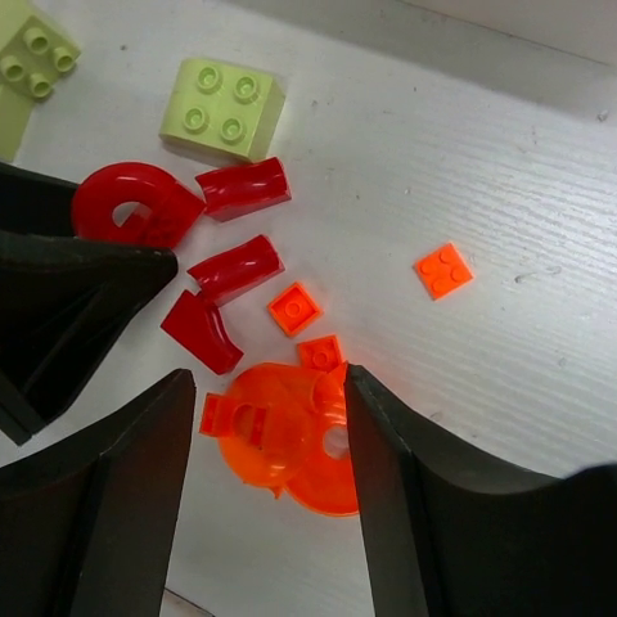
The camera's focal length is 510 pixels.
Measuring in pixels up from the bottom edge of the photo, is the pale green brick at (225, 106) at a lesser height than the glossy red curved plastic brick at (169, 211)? no
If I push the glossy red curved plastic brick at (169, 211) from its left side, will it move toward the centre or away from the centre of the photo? toward the centre
